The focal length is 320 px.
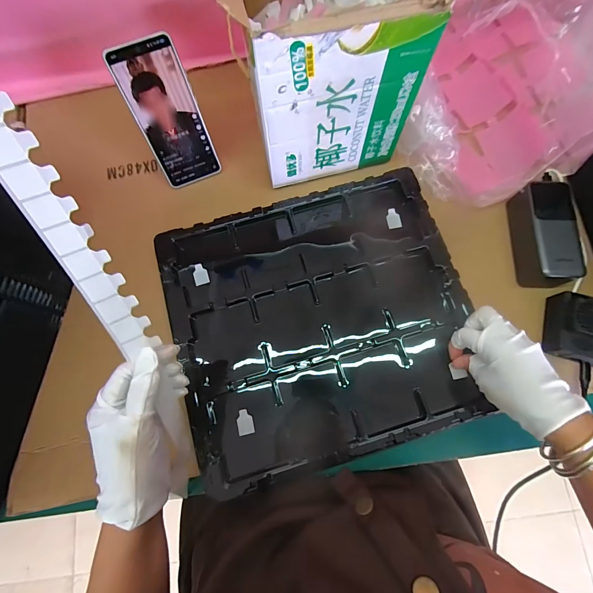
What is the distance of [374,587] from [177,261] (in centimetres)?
38.4

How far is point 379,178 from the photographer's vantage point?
0.446 metres

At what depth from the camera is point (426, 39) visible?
0.990ft

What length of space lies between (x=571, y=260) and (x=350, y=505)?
14.84 inches

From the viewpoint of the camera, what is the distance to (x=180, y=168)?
44.9 centimetres

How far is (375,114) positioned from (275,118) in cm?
12.4

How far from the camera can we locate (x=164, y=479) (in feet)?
0.897

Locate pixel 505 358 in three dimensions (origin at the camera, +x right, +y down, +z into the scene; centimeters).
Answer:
(21.5, 6.4, 32.8)

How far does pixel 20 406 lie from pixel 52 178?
366 millimetres

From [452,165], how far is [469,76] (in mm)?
180

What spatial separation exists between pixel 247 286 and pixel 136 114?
251mm

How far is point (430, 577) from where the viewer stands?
0.705 ft

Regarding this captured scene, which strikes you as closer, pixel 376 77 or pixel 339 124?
pixel 376 77

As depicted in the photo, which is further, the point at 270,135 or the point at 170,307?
the point at 170,307

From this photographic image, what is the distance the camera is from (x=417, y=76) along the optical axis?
1.113 ft

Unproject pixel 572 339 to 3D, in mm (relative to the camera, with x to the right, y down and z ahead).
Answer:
(324, 50, 375)

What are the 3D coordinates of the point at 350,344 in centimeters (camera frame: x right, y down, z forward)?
(6.8, 6.0, 40.0)

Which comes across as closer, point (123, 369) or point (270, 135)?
point (123, 369)

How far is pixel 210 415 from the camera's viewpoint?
1.241 feet

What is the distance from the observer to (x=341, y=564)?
238 mm

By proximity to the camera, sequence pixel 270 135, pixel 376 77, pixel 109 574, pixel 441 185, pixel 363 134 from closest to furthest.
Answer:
pixel 109 574, pixel 376 77, pixel 270 135, pixel 363 134, pixel 441 185

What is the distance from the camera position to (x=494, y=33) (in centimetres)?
51.8

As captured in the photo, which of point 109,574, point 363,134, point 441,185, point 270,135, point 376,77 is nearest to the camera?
point 109,574
